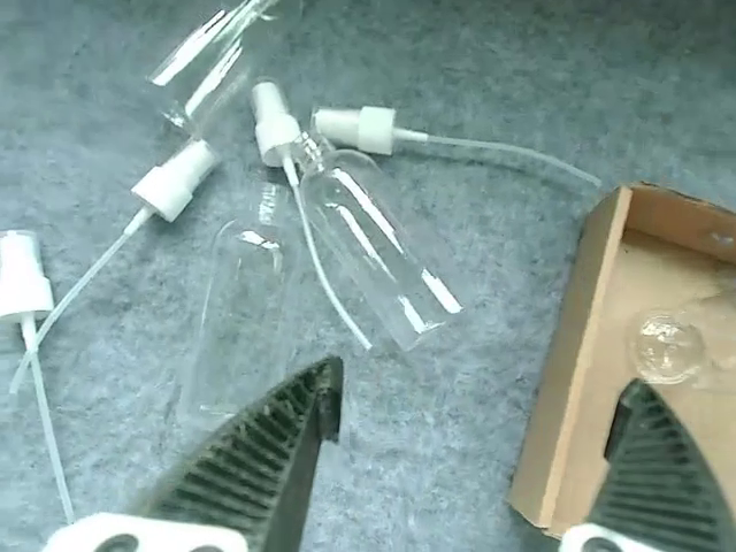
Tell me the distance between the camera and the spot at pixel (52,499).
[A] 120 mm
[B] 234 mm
B

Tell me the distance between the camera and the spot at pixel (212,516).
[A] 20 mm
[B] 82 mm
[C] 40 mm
B

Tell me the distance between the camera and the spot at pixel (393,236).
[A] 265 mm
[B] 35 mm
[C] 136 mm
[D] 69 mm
A

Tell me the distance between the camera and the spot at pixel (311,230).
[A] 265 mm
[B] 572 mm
A

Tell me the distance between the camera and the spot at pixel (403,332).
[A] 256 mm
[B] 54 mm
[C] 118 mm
A

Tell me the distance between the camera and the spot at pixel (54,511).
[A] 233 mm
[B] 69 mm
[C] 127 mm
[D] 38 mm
A

